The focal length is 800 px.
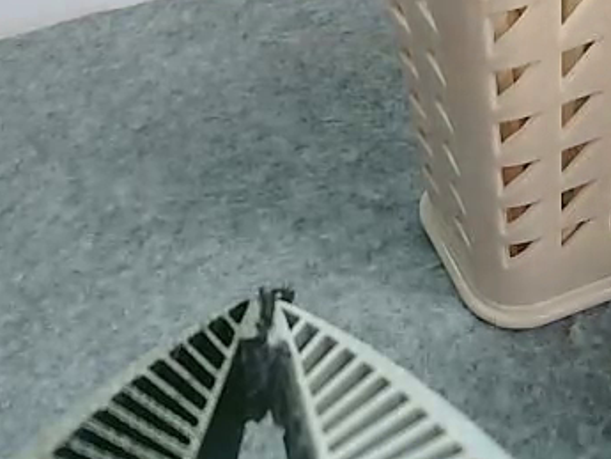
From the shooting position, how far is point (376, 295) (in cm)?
27.5

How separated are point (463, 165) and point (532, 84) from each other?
34 millimetres

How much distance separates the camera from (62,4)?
463 millimetres

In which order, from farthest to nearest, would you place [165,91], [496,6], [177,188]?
[165,91], [177,188], [496,6]

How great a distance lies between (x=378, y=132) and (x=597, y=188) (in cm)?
12.7

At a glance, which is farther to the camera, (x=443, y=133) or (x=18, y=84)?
(x=18, y=84)

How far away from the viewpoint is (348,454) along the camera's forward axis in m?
0.096

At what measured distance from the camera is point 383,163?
319 millimetres

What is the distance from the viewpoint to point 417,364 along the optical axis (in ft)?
0.829

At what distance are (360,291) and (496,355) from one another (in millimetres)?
52

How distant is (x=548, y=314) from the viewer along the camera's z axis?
249 millimetres

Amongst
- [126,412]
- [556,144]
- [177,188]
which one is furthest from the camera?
[177,188]

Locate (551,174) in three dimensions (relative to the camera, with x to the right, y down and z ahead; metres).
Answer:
(0.064, -0.014, 0.210)

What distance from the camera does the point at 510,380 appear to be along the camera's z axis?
0.242 m

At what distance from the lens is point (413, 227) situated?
0.292 metres

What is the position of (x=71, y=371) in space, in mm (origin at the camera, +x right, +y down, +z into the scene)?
(-82, 50, 283)

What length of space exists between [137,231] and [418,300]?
4.81 inches

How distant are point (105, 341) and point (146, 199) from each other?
0.236 ft

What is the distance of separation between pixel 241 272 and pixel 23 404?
0.088m

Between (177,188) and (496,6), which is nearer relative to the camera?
(496,6)

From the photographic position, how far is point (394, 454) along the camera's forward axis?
0.311 ft

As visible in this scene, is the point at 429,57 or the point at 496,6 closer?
the point at 496,6

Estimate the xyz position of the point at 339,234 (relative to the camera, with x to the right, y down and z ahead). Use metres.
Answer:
(0.013, 0.002, 0.298)
